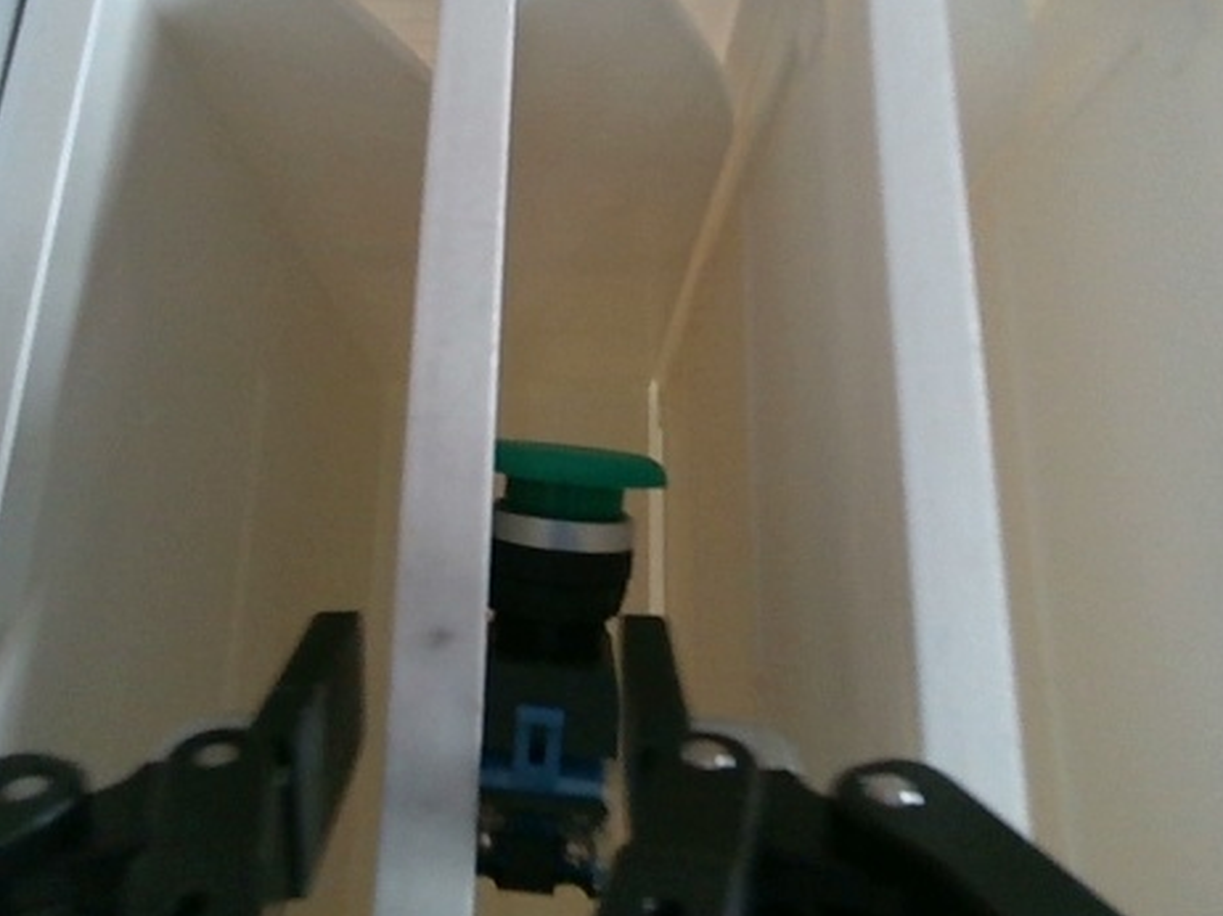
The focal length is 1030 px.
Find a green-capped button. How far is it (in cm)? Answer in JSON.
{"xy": [573, 483], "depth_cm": 19.0}
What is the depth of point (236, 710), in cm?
24.3
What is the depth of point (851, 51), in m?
0.168
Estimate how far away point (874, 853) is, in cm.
10.3
